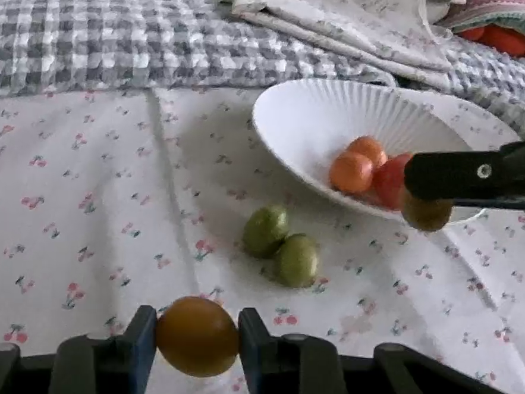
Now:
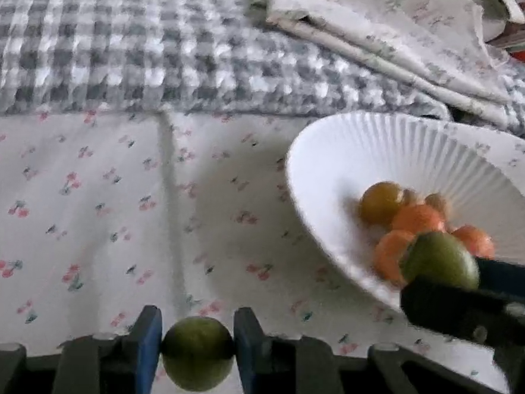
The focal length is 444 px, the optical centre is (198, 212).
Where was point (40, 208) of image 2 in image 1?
[54, 160]
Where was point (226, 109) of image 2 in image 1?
[202, 83]
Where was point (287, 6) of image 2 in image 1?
[249, 0]
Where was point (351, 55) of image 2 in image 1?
[305, 37]
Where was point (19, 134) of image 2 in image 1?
[30, 110]
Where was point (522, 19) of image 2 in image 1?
[463, 0]
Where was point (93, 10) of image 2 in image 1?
[86, 10]
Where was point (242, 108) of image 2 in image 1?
[215, 82]
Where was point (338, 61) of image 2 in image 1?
[294, 43]
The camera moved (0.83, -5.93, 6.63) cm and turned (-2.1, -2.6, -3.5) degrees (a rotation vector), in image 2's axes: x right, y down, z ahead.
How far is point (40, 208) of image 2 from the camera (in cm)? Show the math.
Same point in image 1: (54, 160)
Lens distortion: too large to triangulate
Estimated depth ≈ 28.2 cm
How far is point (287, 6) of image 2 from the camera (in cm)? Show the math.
Same point in image 1: (249, 0)
Lens distortion: too large to triangulate
Estimated depth ≈ 42.5 cm
